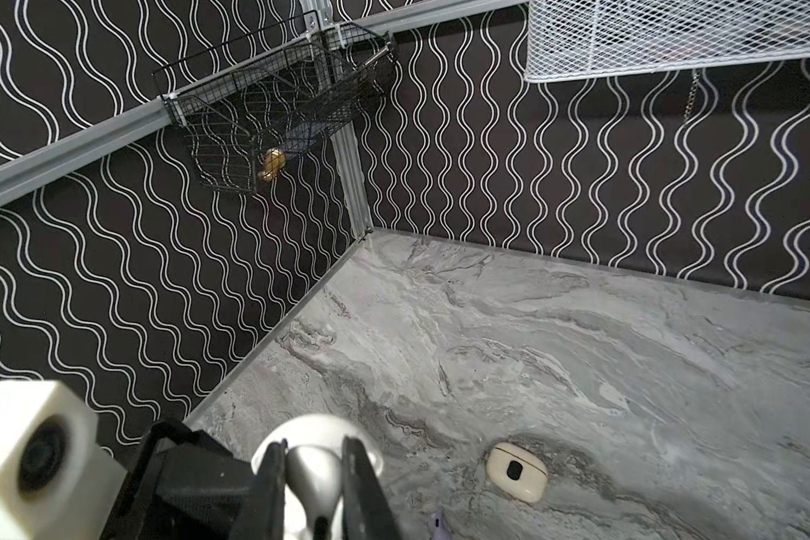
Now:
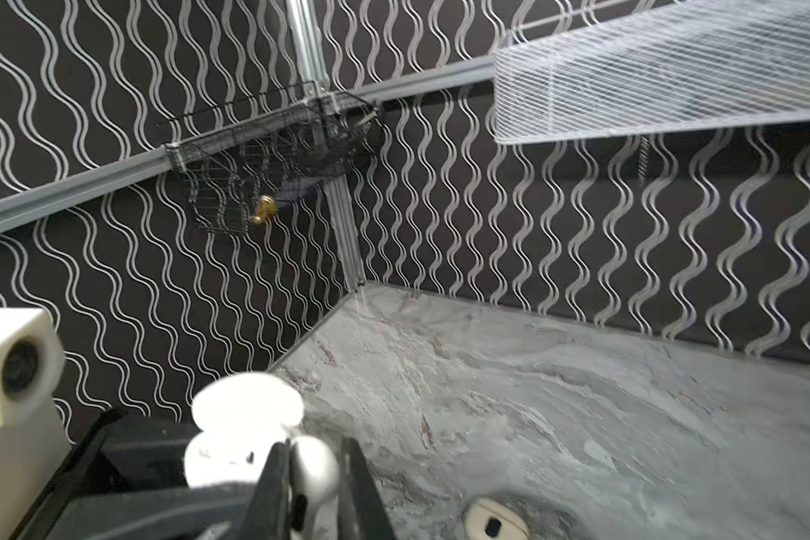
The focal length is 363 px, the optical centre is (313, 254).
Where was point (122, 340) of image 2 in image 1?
[136, 305]
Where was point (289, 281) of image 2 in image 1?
[297, 233]
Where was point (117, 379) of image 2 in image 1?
[135, 343]
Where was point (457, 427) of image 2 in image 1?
[474, 374]
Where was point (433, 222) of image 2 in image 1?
[445, 166]
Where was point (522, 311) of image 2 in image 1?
[535, 255]
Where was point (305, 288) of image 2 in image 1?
[313, 239]
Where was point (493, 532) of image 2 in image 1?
[515, 475]
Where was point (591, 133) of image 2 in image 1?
[634, 69]
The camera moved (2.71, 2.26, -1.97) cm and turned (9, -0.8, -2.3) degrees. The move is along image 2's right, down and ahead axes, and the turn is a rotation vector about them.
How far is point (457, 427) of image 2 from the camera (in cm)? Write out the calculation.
In image 1: (474, 374)
Lens distortion: small, but non-square pixels can throw off triangulation
Depth: about 48.0 cm
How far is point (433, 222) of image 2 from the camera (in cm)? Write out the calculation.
In image 1: (445, 166)
Lens distortion: small
Corrected for the turn = (445, 166) rotated by (-9, 0.8, 2.3) degrees = (450, 230)
Disparity in x = 450 - 433 = 17 px
Pixels from centre = 450 - 313 = 137 px
Depth = (focal length * move right - pixels from centre * move ahead) / disparity = (363 * 2.71 - 137 * (-1.97)) / 17 = (983.73 - (-269.89)) / 17 = 1253.62 / 17 = 73.7 cm
